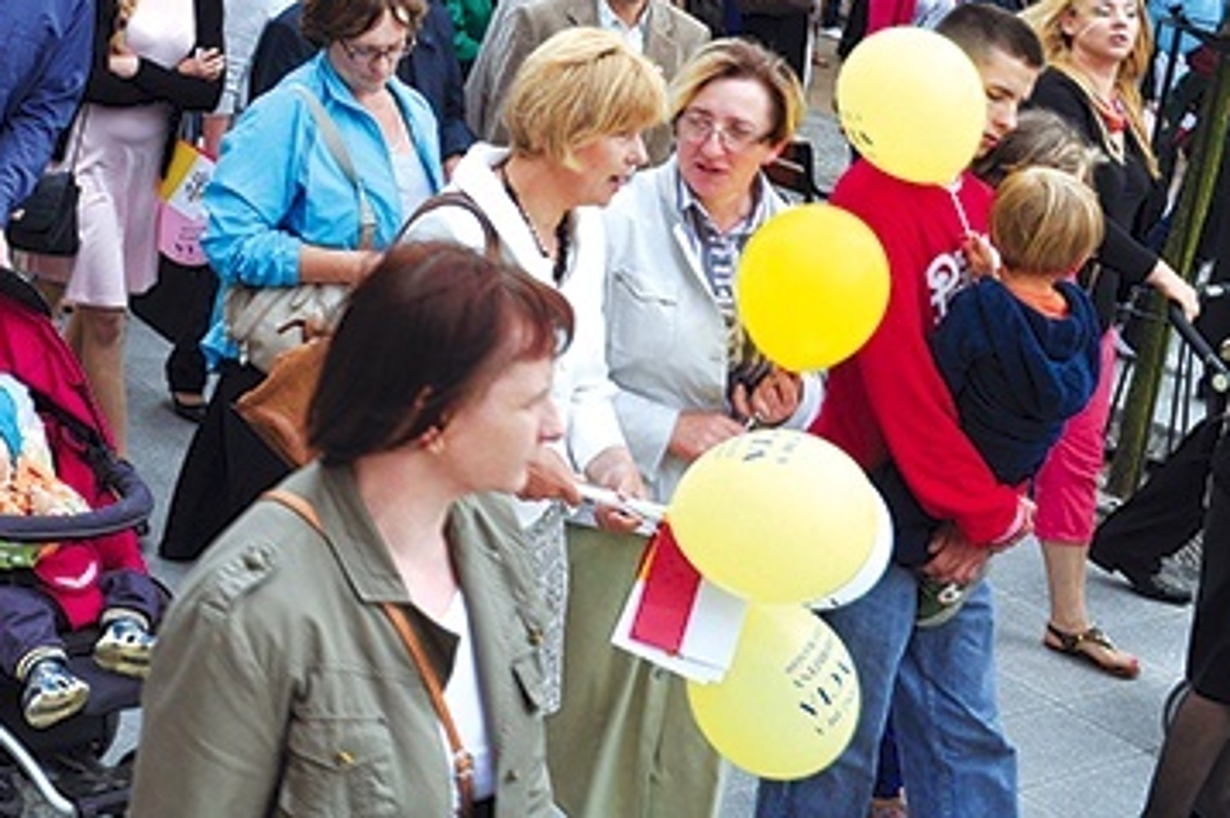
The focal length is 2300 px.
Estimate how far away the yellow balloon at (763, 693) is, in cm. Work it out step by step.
Edge pixels: (774, 605), (774, 781)
Real size: about 28.5 cm
Apparent size = 781 - 605 = 176 px
Depth = focal length * real size / apparent size = 2300 * 28.5 / 176 = 372.4 cm
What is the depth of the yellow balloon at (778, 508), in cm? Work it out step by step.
Edge pixels: (664, 517), (890, 517)
Real size: about 35.1 cm
Apparent size = 890 - 664 = 226 px
Depth = focal length * real size / apparent size = 2300 * 35.1 / 226 = 357.2 cm
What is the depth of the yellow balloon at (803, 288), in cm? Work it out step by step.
Edge pixels: (812, 203), (812, 374)
Real size: about 32.1 cm
Apparent size = 374 - 203 = 171 px
Depth = focal length * real size / apparent size = 2300 * 32.1 / 171 = 431.8 cm
